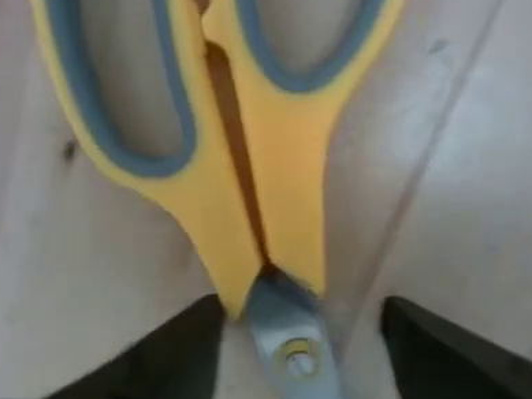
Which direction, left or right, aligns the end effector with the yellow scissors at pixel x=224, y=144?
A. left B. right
A

